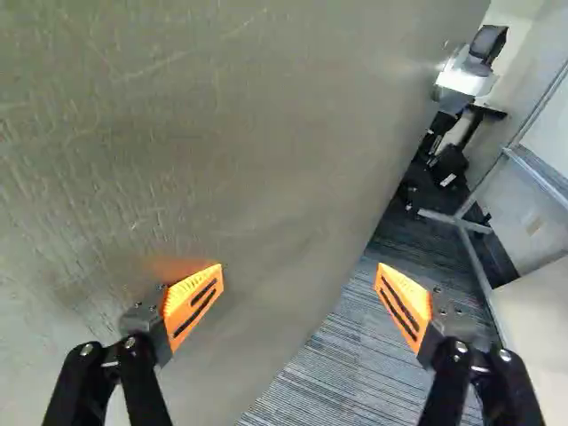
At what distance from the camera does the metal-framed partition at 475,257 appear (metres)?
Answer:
I'd say 1.32 meters.
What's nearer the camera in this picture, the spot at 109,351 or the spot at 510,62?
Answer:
The spot at 109,351 is the nearer one.
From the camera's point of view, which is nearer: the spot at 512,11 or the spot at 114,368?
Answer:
The spot at 114,368 is closer.
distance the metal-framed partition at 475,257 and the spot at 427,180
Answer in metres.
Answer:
roughly 1.23 meters
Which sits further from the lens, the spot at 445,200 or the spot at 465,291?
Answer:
The spot at 445,200, by depth.
